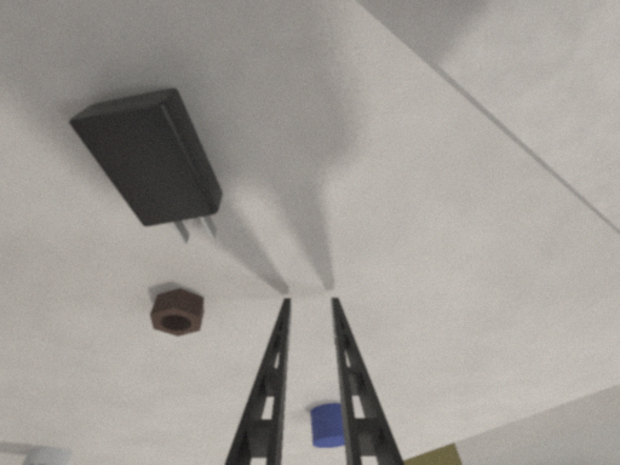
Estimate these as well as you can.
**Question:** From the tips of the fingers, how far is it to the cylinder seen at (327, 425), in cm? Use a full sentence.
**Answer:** The distance separating the cylinder seen at (327, 425) from the fingertips is 19.3 cm.

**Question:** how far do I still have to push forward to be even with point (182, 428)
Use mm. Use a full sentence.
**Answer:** In the pointing direction, the distance still to close between the jaws and point (182, 428) is 52 mm.

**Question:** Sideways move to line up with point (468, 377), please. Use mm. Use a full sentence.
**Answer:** To be in line with point (468, 377), the fingertips should slide 156 mm right.

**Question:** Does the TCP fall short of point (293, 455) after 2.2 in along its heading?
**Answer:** Yep.

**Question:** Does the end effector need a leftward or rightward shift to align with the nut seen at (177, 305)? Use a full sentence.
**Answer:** Compared with the jaws, the nut seen at (177, 305) is off to the left.

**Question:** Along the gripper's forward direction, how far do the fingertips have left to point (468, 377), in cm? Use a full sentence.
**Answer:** The forward offset of point (468, 377) from the gripper's fingertips along the gripper's pointing direction is 5.6 cm.

